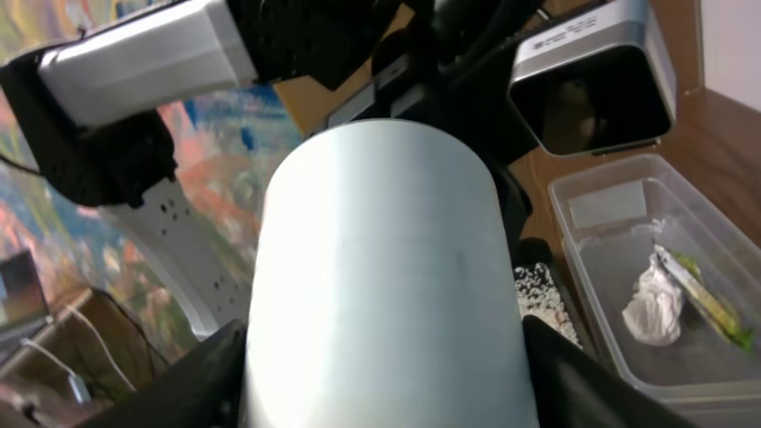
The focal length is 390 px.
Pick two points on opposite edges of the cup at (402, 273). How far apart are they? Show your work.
Real size: about 6.1 cm
Endpoints: (256, 273), (511, 273)
Size in pixels = 511 - 256 = 255 px
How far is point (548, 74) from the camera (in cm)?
12.5
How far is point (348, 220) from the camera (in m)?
0.083
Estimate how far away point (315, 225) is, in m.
0.085
